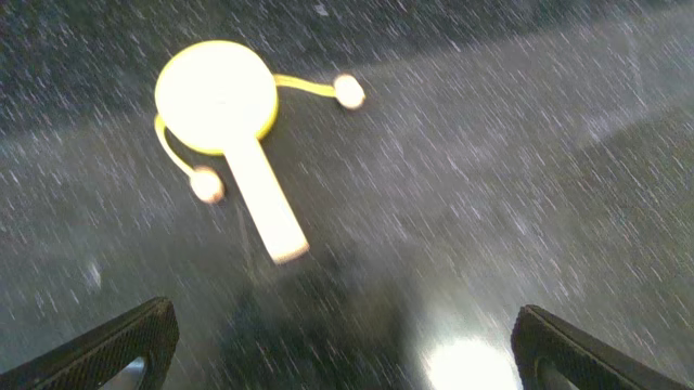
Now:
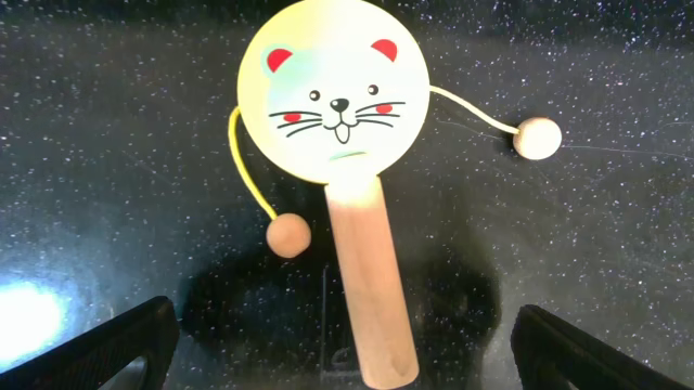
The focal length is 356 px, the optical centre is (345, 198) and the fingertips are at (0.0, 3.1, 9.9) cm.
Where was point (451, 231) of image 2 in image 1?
[317, 163]
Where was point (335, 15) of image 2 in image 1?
[203, 54]
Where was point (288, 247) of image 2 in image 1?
[207, 191]
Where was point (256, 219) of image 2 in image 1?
[185, 185]
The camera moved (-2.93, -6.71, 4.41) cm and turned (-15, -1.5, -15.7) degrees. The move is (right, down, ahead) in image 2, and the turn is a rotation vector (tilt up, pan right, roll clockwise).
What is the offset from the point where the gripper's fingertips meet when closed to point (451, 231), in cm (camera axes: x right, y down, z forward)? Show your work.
In image 1: (317, 163)
Lens distortion: small
Without the rotation = (317, 163) rotated by (15, 1.5, 15.7) degrees = (349, 60)
Parallax in y = 60 − 231 = -171 px
Pixels from centre = 60 − 198 = -138 px
Depth = (focal length × move down − pixels from centre × move ahead) / parallax = (356 × (-6.71) − (-138) × 4.41) / (-171) = (-2388.76 − (-608.58)) / (-171) = -1780.18 / (-171) = 10.4 cm
Right of the camera = (x − centre x) × depth / focal length = (451 − 345) × 10.4 / 356 = 3.1 cm
Down from the camera = (y − centre y) × depth / focal length = (231 − 198) × 10.4 / 356 = 1.0 cm
Offset = (right, down, depth) − fingertips = (3.1, 1.0, 10.4) − (0.0, 3.1, 9.9) = (3.1, -2.1, 0.5) cm
Between the fingers? maybe
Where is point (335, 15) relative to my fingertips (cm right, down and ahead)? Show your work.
In image 1: (203, 54)
Lens distortion: small
Without the rotation = (203, 54) rotated by (15, 1.5, 15.7) degrees = (255, -108)
Parallax in y = -108 − 15 = -123 px
Pixels from centre = -108 − 198 = -306 px
Depth = (focal length × move down − pixels from centre × move ahead) / parallax = (356 × (-6.71) − (-306) × 4.41) / (-123) = (-2388.76 − (-1349.46)) / (-123) = -1039.3 / (-123) = 8.4 cm
Right of the camera = (x − centre x) × depth / focal length = (335 − 345) × 8.4 / 356 = -0.2 cm
Down from the camera = (y − centre y) × depth / focal length = (15 − 198) × 8.4 / 356 = -4.3 cm
Offset = (right, down, depth) − fingertips = (-0.2, -4.3, 8.4) − (0.0, 3.1, 9.9) = (-0.2, -7.4, -1.5) cm
Between the fingers? no
